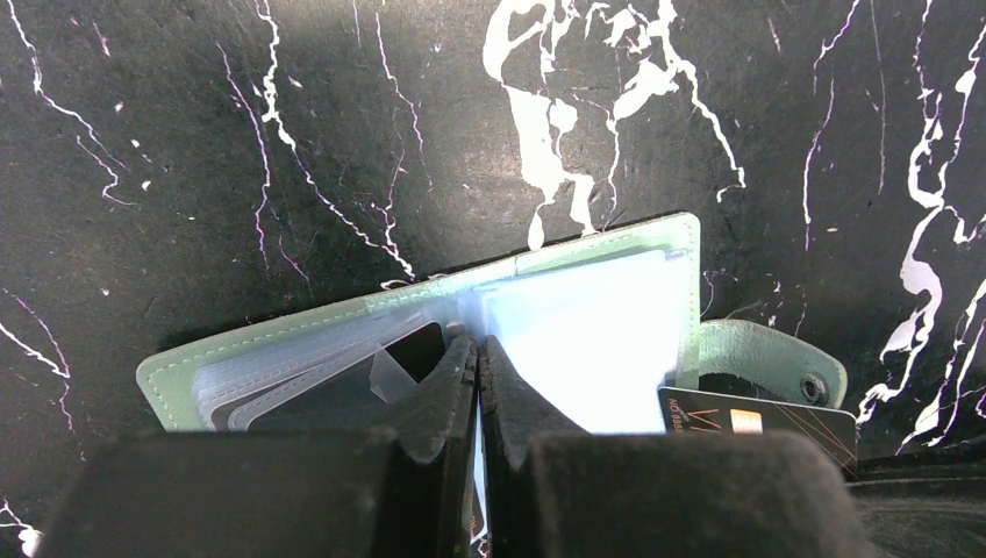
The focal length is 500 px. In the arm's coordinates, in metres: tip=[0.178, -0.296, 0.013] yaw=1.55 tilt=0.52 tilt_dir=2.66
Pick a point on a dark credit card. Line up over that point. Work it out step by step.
Dark credit card: at (700, 412)
Where the gripper would land: (474, 339)
Gap right in the image ≈ 0.070 m
Gap up in the image ≈ -0.026 m
Image right, in the arm's axes = (cos(yaw), sin(yaw)) = (cos(1.55), sin(1.55)) = (0.021, 1.000)
Image up, in the arm's axes = (-sin(yaw), cos(yaw)) = (-1.000, 0.021)
Move = gap right × image right + gap up × image up = 0.070 × (0.021, 1.000) + (-0.026) × (-1.000, 0.021) = (0.027, 0.069) m
Goal = tip + move = (0.178, -0.296) + (0.027, 0.069) = (0.205, -0.227) m
Distance to move = √(0.027² + 0.069²) = 0.074 m
Already lined up (within 0.02 m)? 0.074 ≥ 0.02, so no
